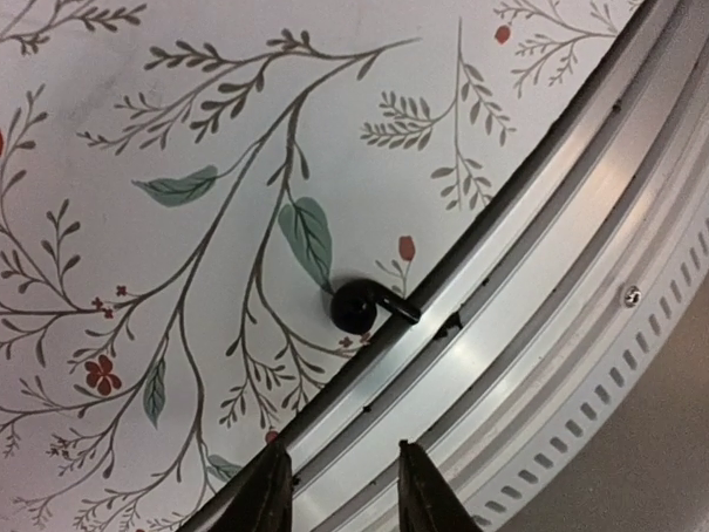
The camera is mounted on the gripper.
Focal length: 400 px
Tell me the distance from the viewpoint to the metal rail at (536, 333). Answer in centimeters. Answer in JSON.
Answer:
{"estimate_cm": 15.1}
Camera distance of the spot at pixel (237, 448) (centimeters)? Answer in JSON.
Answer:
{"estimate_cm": 13.9}
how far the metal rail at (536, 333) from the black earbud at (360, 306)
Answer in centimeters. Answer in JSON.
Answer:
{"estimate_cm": 7.7}
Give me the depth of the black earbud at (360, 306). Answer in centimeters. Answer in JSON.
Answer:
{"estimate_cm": 12.9}
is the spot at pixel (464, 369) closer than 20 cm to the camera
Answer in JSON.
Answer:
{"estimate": true}
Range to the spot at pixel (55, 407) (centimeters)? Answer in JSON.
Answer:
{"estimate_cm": 12.4}
